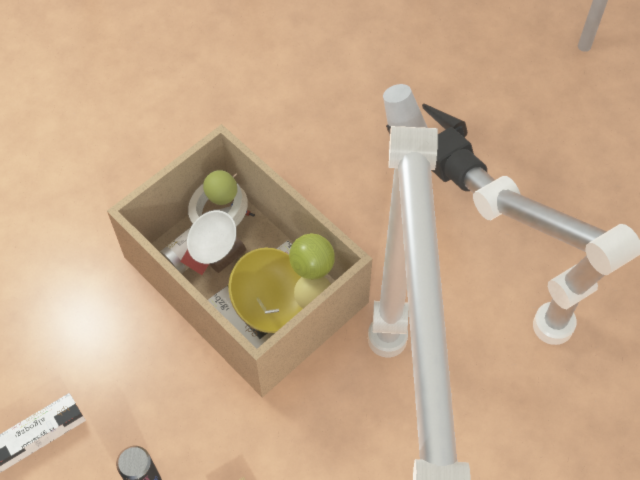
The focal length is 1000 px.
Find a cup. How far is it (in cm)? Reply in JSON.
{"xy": [402, 107], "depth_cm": 185.2}
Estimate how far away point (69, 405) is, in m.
1.671
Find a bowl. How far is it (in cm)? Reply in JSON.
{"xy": [211, 237], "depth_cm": 173.9}
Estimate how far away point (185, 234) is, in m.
1.811
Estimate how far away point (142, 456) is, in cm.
153.2
